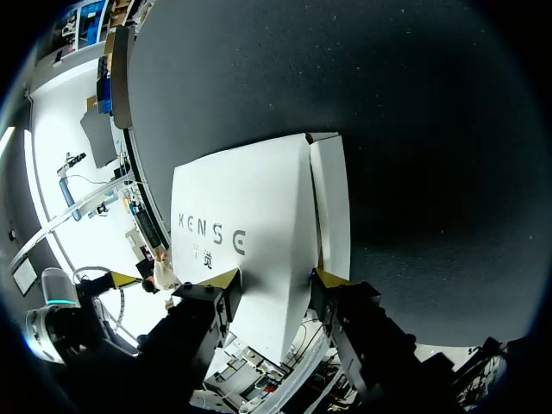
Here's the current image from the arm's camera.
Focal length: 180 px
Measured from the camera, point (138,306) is 231 centimetres away.
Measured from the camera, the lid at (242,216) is 12 centimetres away.
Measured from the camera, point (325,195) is 10 centimetres away.
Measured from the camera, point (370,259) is 13 centimetres away.
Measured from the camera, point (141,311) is 234 centimetres away.
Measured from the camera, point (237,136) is 16 centimetres away.
